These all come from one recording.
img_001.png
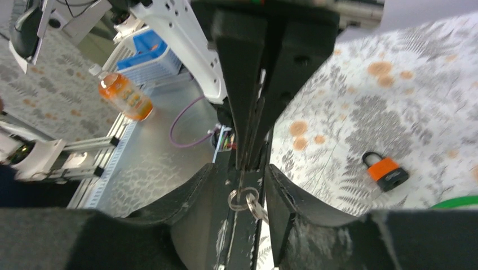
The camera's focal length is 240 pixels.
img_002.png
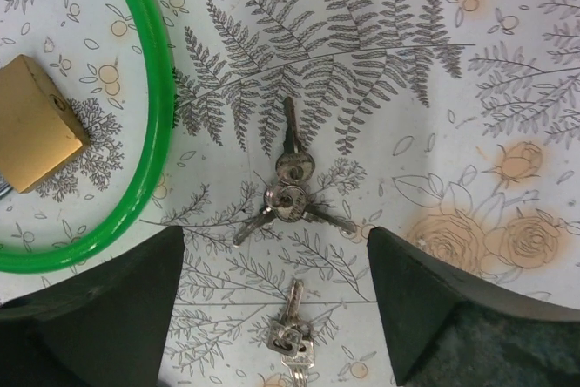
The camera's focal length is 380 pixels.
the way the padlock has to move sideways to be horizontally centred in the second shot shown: right.
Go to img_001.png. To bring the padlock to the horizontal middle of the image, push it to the left.
